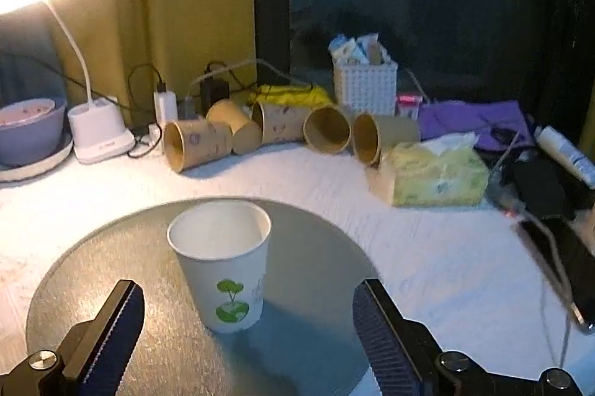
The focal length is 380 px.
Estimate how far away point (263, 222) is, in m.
0.270
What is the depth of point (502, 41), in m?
0.846
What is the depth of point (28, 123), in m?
0.495
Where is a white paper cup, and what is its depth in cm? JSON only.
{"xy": [220, 241], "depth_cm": 29.4}
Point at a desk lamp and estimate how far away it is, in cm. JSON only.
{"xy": [99, 132], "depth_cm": 60.4}
